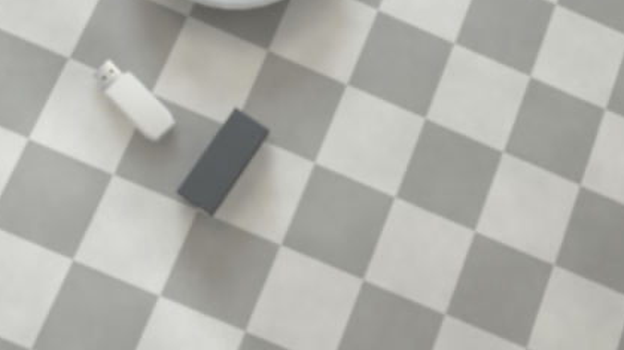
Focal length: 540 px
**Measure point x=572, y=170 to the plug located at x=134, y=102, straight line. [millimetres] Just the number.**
247

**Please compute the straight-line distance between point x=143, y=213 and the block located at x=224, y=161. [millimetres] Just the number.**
53

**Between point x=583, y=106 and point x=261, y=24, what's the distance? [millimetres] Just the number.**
192

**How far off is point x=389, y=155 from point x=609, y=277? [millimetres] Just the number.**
141

